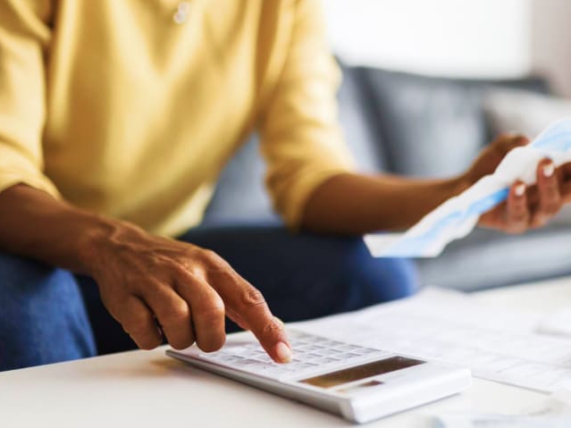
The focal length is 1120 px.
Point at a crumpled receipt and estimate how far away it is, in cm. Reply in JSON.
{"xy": [499, 186], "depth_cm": 80.0}
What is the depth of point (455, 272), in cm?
140.2
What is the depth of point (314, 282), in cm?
94.4
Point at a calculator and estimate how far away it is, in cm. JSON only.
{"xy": [335, 375], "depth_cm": 63.2}
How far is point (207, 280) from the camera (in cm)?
69.4
